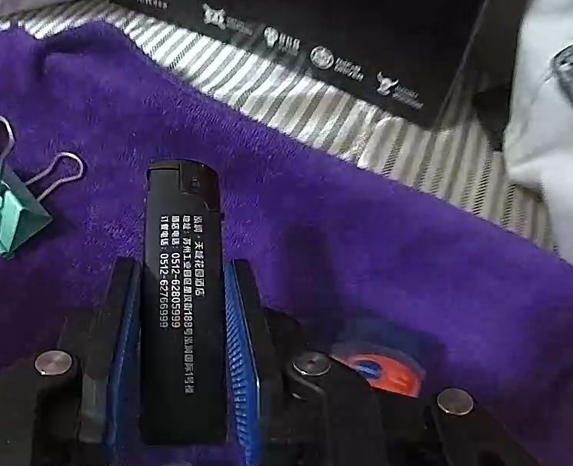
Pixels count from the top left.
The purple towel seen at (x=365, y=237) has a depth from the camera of 17.3 cm.
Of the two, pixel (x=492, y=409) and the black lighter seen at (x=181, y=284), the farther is pixel (x=492, y=409).
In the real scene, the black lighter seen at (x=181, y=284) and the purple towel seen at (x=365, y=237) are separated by 7.7 cm, point to point.
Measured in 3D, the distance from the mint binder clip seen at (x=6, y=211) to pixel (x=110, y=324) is 10.3 cm.
